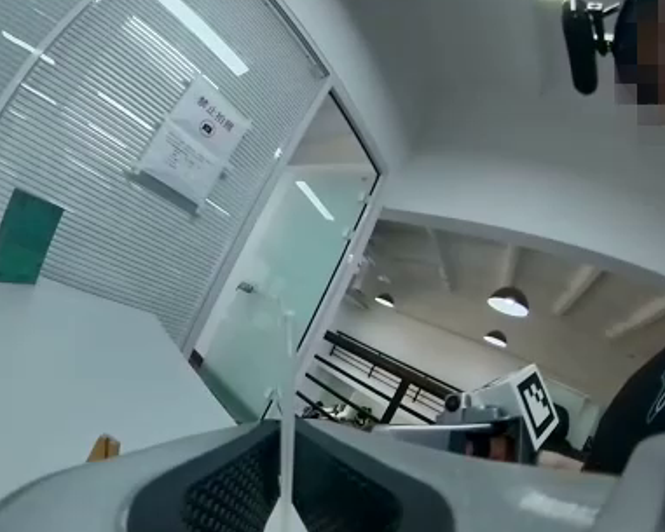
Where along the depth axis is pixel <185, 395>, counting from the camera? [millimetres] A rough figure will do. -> The camera is 501 mm from pixel <185, 395>.
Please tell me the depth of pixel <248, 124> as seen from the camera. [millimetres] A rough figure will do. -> 1153 mm from the camera.
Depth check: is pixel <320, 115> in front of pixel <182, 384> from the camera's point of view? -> No.
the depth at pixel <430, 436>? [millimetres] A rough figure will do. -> Close to 156 mm.
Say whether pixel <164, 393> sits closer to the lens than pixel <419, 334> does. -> Yes.
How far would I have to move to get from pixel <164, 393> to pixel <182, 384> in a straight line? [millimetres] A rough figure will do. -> Just about 81 mm.
